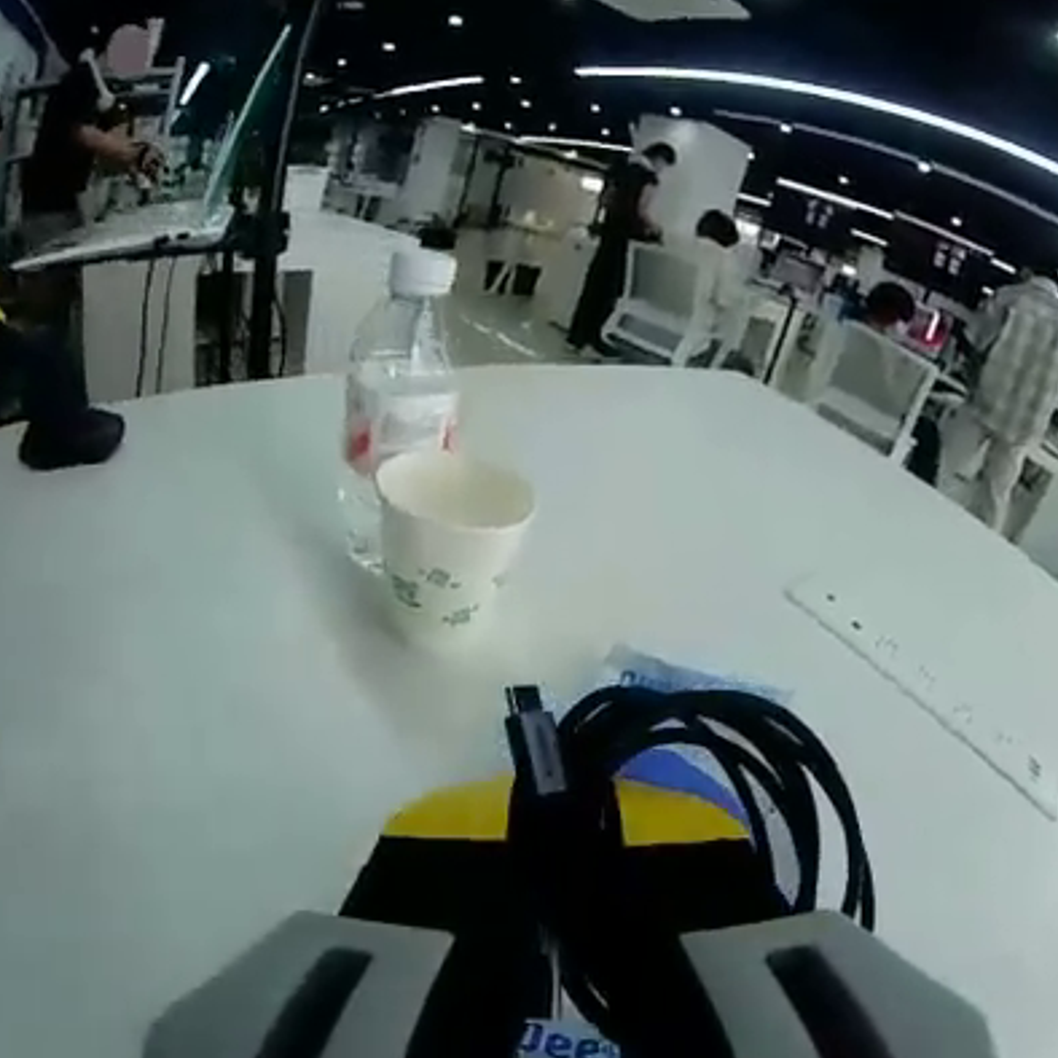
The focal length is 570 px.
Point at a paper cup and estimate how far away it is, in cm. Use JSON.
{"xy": [422, 484], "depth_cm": 26.9}
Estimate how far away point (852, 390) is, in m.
2.12
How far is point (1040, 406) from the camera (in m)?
1.74
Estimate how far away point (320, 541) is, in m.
0.33
